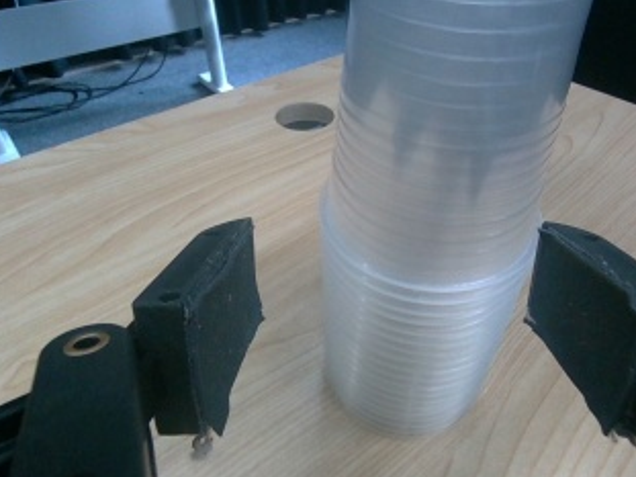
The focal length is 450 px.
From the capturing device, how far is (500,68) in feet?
0.283

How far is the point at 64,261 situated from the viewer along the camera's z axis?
26.1 cm

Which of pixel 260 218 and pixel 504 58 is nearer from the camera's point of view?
pixel 504 58

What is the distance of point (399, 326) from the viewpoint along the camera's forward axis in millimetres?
131

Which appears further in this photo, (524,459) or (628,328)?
(524,459)

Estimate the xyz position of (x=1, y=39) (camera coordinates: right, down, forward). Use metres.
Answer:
(-0.890, -0.561, 1.322)

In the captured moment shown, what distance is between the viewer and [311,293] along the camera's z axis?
0.777ft

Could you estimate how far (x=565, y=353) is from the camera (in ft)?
0.289

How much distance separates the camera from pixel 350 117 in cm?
11.1

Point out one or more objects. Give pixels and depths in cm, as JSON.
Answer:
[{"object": "worktop", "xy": [74, 228], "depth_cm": 28.2}]

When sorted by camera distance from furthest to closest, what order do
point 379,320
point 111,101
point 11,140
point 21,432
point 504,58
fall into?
point 111,101 → point 11,140 → point 379,320 → point 504,58 → point 21,432

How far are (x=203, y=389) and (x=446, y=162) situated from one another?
0.227ft

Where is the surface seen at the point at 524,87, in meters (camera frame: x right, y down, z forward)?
(0.044, -0.032, 0.090)

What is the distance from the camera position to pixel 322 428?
18.3cm

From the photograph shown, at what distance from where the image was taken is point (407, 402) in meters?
0.159

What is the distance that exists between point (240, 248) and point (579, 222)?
25.6 cm

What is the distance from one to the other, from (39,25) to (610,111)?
1.534 meters

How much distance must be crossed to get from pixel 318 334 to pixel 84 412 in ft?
0.544
